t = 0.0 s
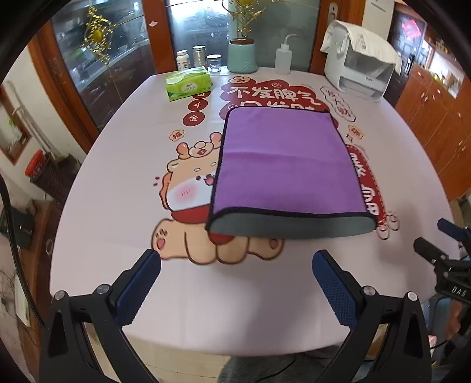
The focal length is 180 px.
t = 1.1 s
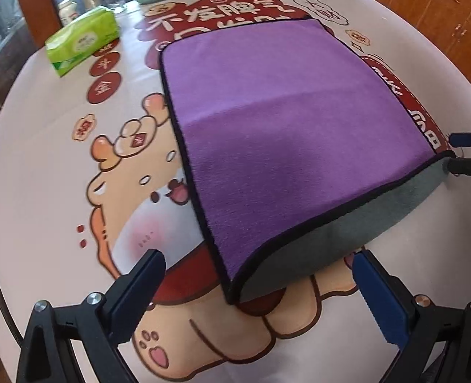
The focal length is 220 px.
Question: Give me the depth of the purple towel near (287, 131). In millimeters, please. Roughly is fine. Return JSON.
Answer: {"value_mm": 205}

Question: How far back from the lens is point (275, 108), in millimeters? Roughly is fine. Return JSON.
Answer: {"value_mm": 215}

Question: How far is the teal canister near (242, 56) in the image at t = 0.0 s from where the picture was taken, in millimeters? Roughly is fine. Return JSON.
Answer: {"value_mm": 494}

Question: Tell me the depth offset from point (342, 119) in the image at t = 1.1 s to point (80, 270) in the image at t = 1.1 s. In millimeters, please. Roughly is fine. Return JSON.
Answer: {"value_mm": -55}

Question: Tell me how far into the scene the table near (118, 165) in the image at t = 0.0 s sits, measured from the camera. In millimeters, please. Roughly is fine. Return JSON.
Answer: {"value_mm": 352}

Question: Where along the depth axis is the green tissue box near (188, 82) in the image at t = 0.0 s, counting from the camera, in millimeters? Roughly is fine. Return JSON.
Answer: {"value_mm": 436}

